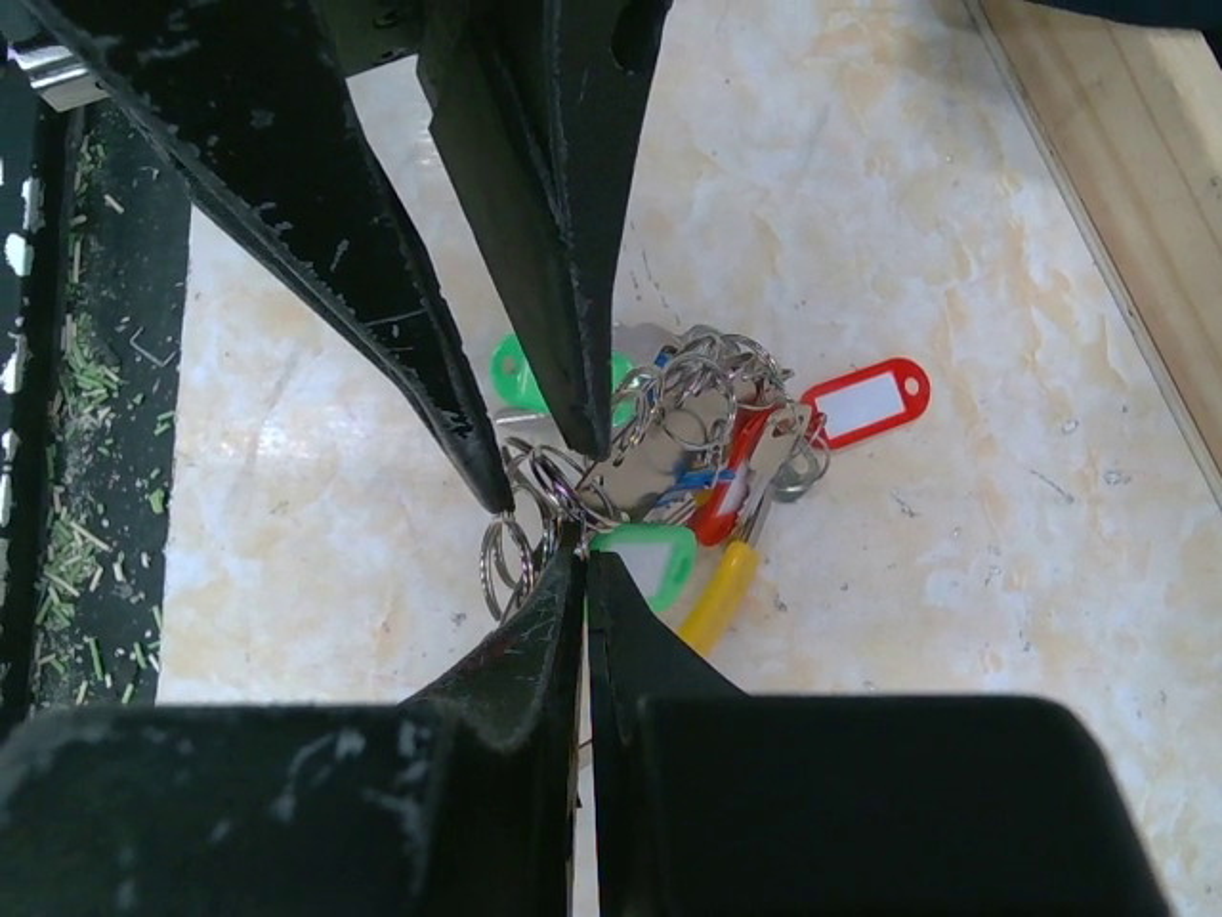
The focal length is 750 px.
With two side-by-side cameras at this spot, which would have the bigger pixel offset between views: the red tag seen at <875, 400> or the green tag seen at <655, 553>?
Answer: the green tag
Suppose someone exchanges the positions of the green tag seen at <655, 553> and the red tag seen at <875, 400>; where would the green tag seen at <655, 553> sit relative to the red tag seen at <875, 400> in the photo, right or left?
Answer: right
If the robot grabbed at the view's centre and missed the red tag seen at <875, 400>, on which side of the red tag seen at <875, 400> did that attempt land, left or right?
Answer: left
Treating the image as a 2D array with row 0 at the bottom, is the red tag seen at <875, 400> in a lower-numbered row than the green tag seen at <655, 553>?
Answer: no
